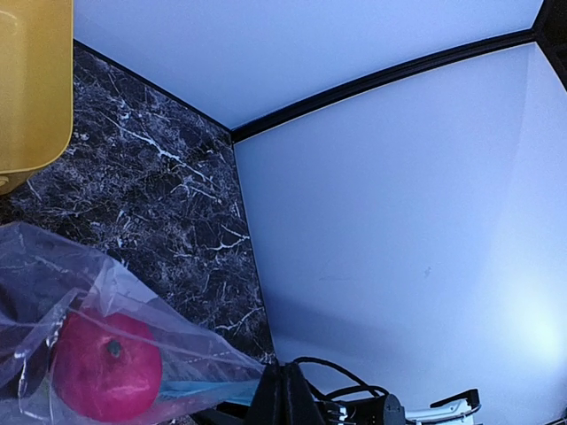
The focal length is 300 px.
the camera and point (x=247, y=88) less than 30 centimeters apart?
nope
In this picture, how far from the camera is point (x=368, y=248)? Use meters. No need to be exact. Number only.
0.71
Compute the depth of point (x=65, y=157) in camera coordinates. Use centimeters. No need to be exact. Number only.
34
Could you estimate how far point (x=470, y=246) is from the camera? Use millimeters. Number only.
598
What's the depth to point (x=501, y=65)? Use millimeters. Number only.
593
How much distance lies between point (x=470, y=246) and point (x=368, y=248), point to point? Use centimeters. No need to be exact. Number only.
25
